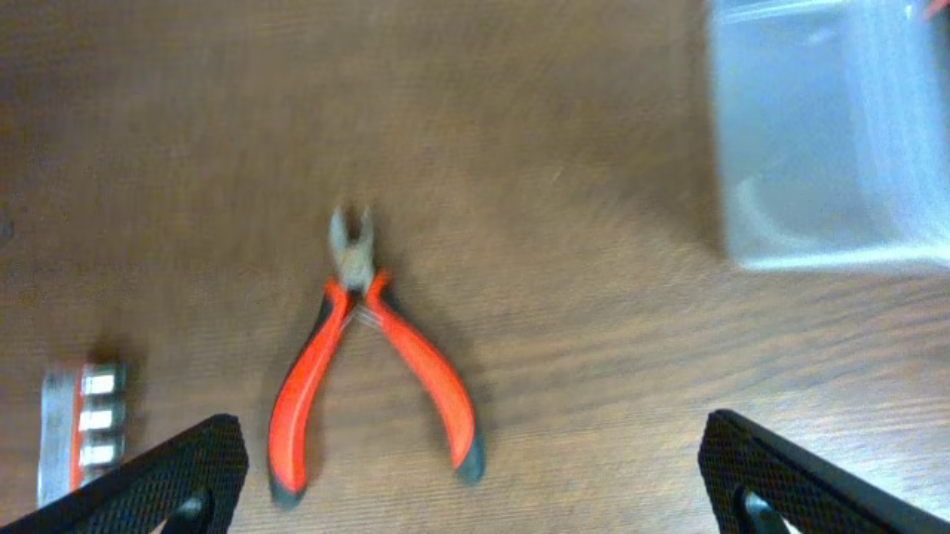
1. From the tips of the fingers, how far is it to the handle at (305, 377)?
9.7 cm
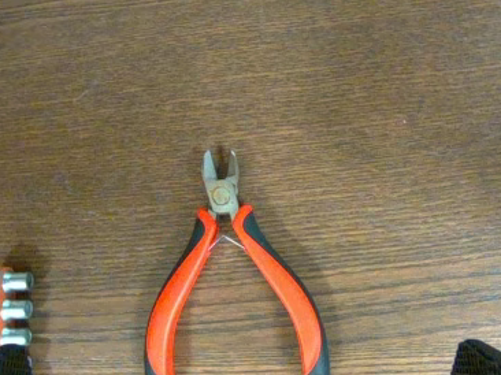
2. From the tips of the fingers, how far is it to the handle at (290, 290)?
8.8 cm
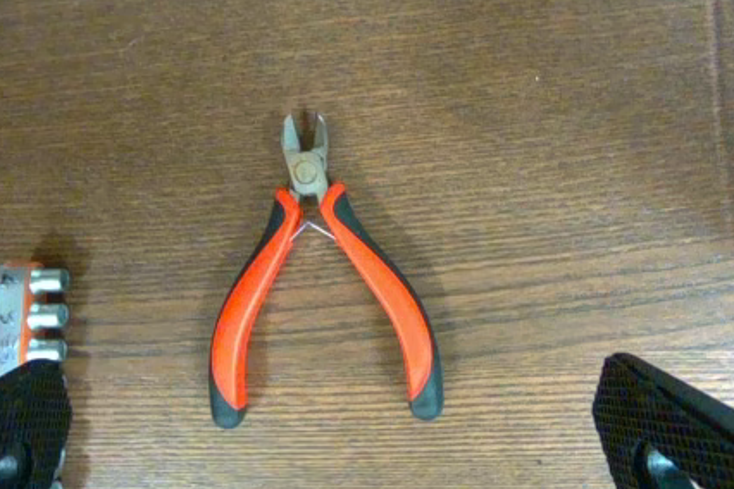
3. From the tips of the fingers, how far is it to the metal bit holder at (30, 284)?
14.8 cm
